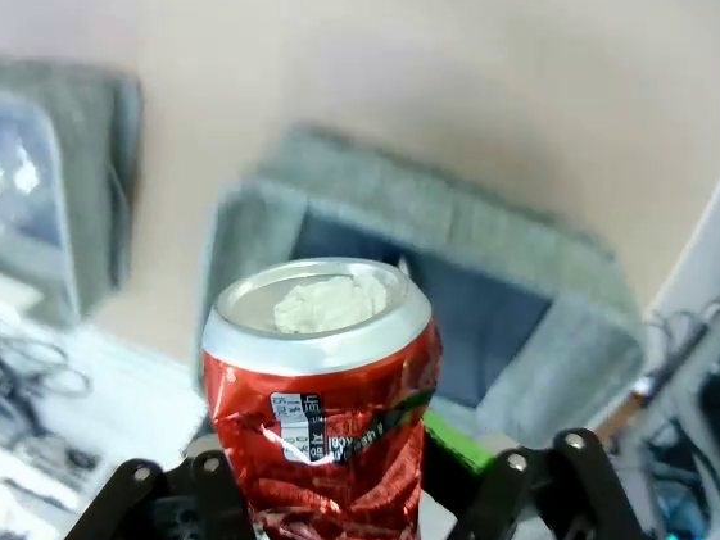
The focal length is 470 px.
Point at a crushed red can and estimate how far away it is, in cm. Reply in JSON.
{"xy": [316, 412], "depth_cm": 8.8}
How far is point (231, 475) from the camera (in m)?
0.100
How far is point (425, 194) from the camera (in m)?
0.269
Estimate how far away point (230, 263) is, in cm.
32.5
